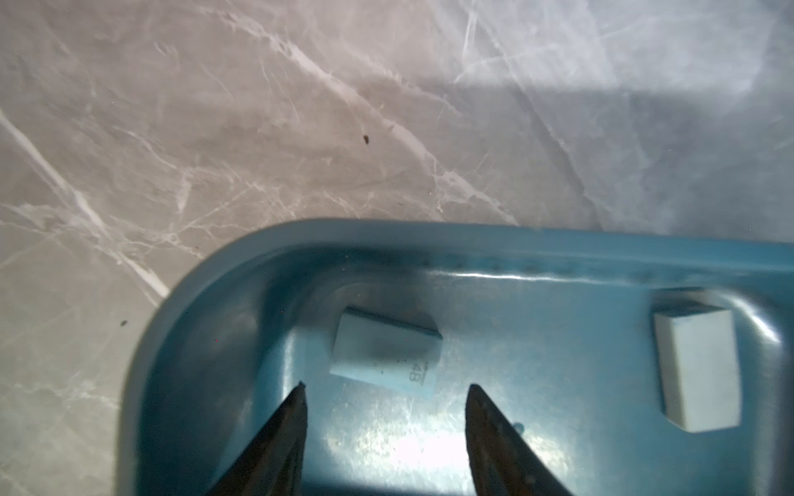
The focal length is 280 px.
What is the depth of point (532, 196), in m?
0.12
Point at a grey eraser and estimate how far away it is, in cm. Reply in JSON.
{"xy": [698, 369], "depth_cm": 11.2}
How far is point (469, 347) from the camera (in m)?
0.12
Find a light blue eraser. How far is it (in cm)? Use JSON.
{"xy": [385, 347], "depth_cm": 11.5}
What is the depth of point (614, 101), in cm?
12.2
